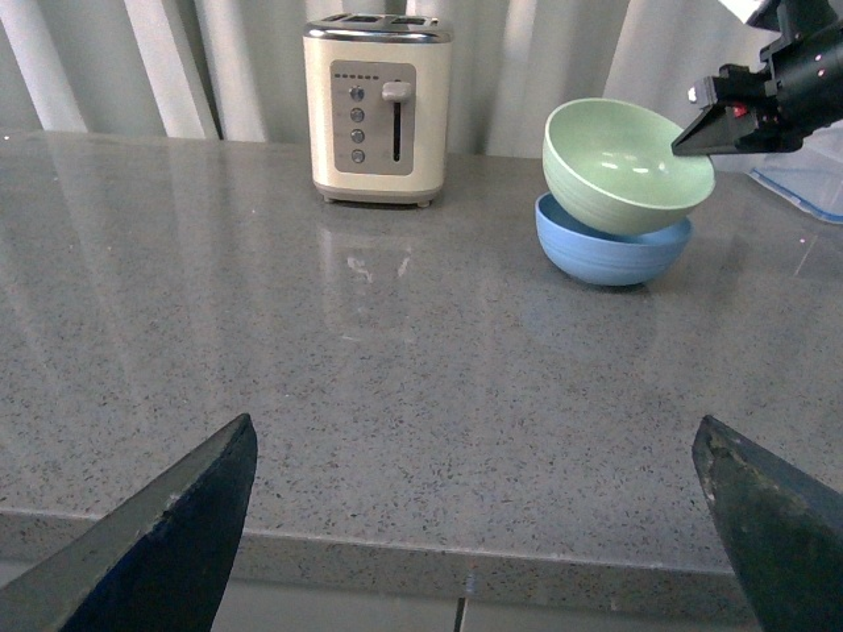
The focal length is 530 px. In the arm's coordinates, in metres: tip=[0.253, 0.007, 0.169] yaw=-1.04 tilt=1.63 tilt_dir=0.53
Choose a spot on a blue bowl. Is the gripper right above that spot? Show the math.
Blue bowl: at (596, 257)
Spot straight below the gripper: below the picture
Gap right in the picture ≈ 0.134 m
Gap up in the picture ≈ 0.315 m
Picture right, in the arm's axes = (cos(yaw), sin(yaw)) = (cos(-1.04), sin(-1.04)) = (0.506, -0.862)
Picture up, in the arm's axes = (-sin(yaw), cos(yaw)) = (0.862, 0.506)
Move = gap right × picture right + gap up × picture up = 0.134 × (0.506, -0.862) + 0.315 × (0.862, 0.506) = (0.339, 0.044) m
Target = tip + move = (0.253, 0.007) + (0.339, 0.044) = (0.592, 0.051) m
Distance to move = √(0.339² + 0.044²) = 0.342 m
Lined up (within 0.02 m)? 0.342 ≥ 0.02, so no
